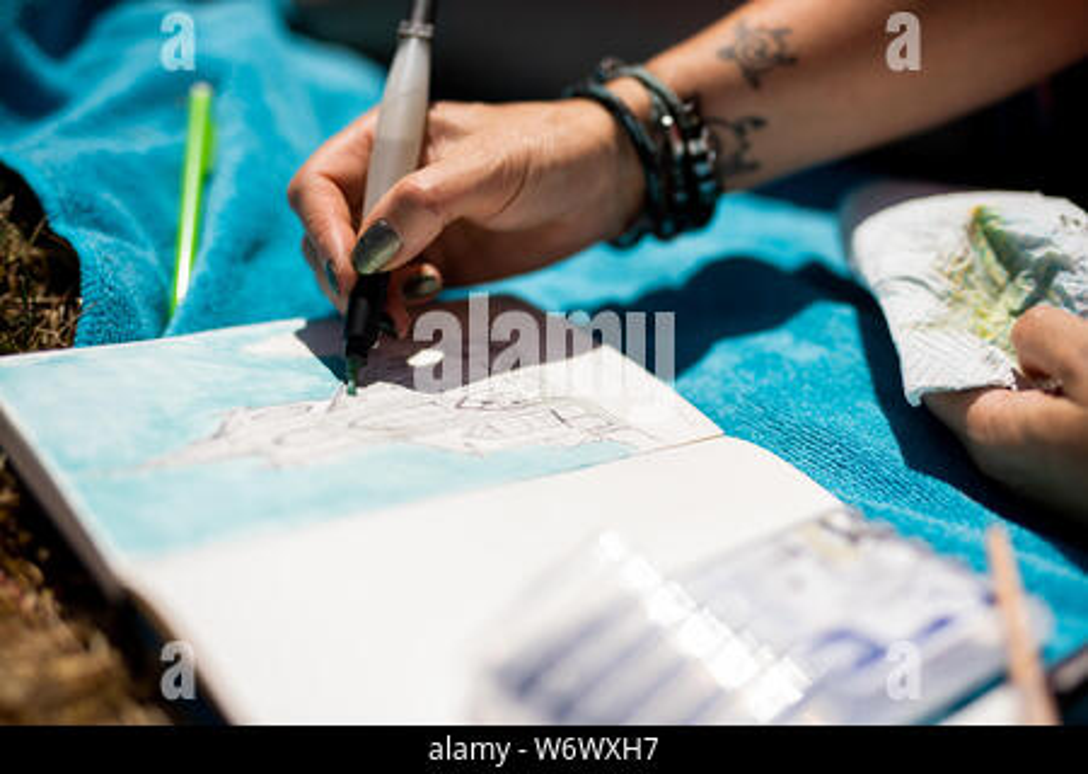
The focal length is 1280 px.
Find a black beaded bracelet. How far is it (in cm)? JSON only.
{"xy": [668, 156], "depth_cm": 46.1}
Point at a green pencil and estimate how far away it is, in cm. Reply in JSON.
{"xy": [192, 189], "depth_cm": 46.7}
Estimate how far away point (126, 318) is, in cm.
39.6
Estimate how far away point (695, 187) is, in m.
0.465
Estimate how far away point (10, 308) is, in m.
0.380
